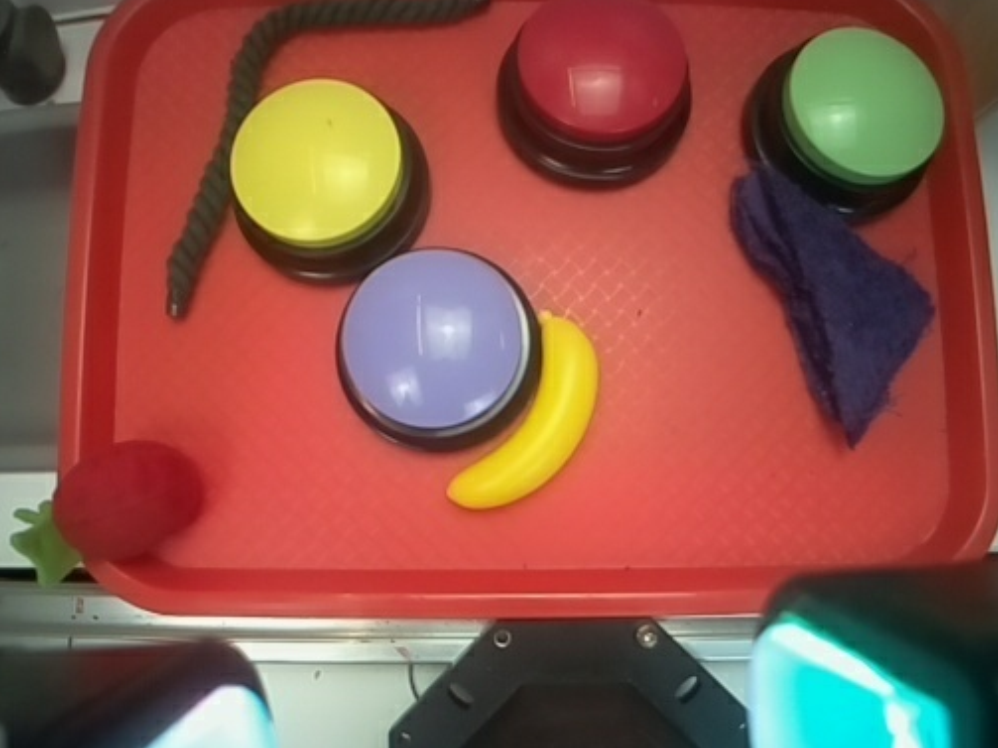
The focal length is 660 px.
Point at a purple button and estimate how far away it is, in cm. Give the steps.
Pixel: (439, 340)
Endpoints: (338, 348), (538, 348)
Apparent span = 538 - 338 = 200 px
Actual span ≈ 8.1 cm
Depth = focal length * actual span / apparent span = 660 * 8.1 / 200 = 26.7 cm
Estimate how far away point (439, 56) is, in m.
0.297
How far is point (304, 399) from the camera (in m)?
0.288
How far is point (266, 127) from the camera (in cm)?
25.8
